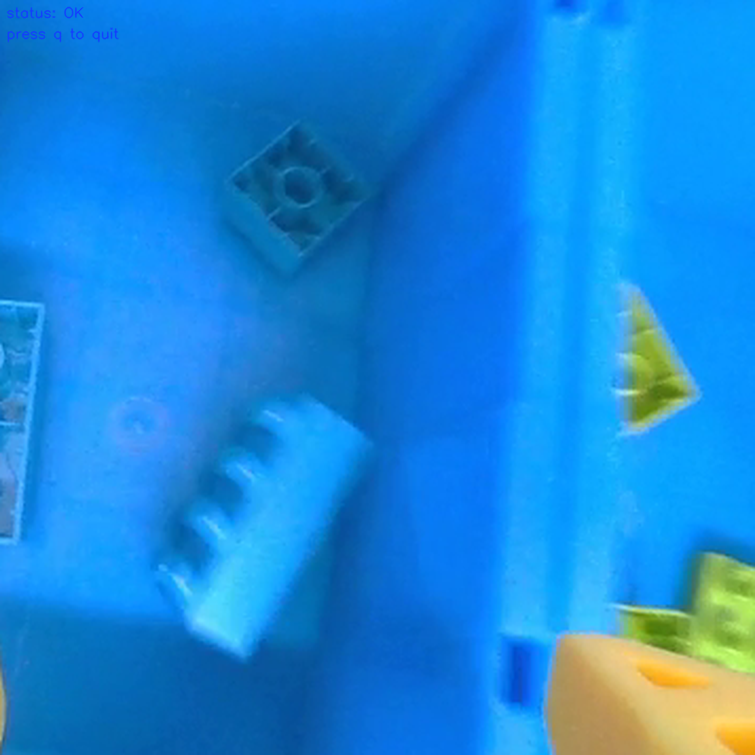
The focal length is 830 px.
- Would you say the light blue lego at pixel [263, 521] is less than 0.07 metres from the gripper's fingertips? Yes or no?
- No.
